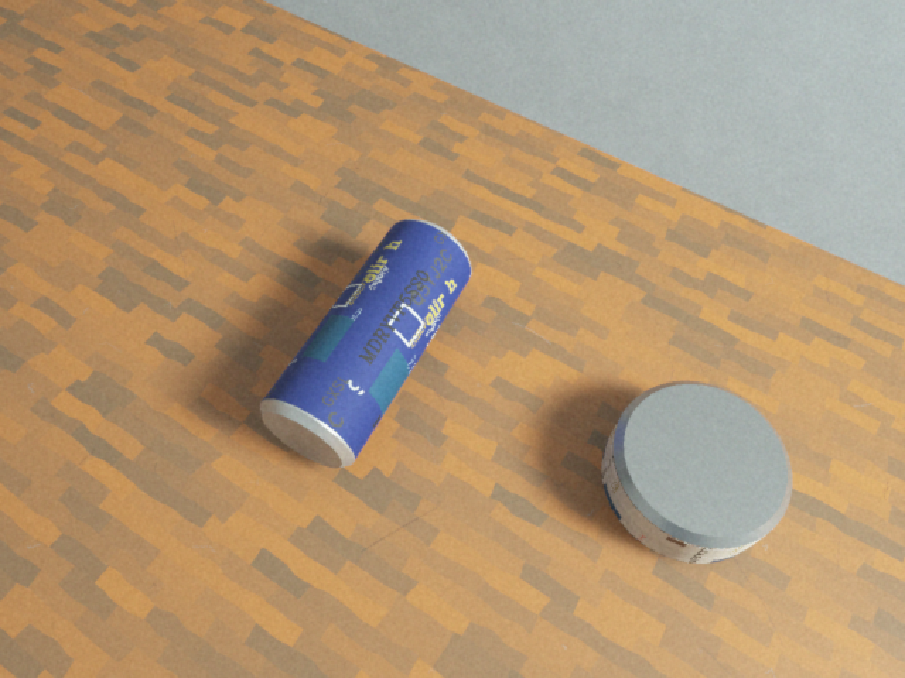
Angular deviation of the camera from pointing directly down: 32 deg
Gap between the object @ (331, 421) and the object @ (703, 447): 105 mm
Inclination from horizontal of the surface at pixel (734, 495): 0 deg
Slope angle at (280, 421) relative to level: 89 deg
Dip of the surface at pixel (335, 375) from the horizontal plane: 11 deg
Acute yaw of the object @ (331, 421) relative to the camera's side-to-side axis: 63 deg
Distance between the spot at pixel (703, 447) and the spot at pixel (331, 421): 176 mm
